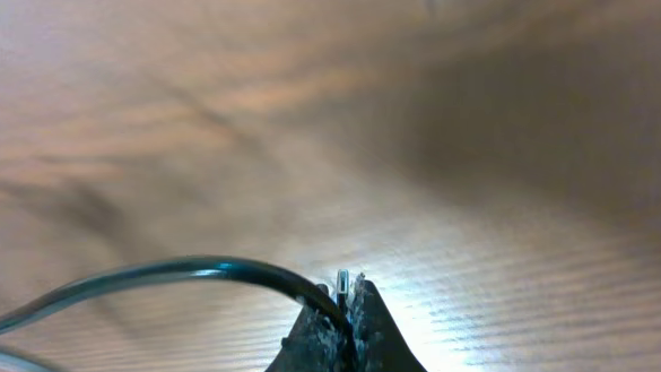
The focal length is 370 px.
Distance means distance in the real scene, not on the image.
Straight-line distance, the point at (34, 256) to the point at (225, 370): 15.8 cm.
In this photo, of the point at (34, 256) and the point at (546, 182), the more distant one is the point at (34, 256).
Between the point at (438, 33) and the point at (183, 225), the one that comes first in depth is the point at (438, 33).
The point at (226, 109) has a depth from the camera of 22.1 cm.
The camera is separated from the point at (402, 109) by 19.5 cm.
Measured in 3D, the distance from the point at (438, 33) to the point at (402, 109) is 4.4 cm.
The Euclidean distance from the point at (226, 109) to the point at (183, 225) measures 7.5 cm.
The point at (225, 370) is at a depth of 21.3 cm.
